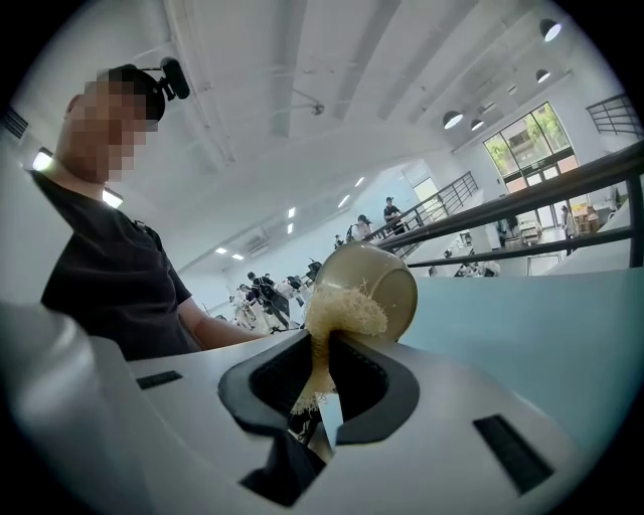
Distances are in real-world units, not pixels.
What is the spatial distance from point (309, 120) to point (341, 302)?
12.166ft

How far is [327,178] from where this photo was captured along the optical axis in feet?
9.72

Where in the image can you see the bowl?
(387, 281)

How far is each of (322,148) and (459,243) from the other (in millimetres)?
5074

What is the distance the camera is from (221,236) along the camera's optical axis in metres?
2.44

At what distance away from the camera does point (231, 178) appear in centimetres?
239.6

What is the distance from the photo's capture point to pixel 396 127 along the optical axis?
3335 millimetres

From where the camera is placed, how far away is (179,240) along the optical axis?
2183mm

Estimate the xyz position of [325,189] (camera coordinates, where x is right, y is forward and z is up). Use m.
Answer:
(0.131, 2.964, 1.378)

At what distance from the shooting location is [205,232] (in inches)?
92.12

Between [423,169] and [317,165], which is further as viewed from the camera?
[423,169]

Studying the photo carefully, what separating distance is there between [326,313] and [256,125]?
3.25 meters

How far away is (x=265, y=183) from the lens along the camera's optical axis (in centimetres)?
260.8

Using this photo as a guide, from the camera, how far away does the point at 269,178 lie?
2.62 m

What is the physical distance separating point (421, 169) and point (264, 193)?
5.21 m

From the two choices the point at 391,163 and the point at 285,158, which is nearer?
the point at 285,158

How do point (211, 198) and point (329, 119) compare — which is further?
point (329, 119)

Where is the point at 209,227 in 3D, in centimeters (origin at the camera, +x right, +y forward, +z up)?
(-196.4, 235.6, 51.6)
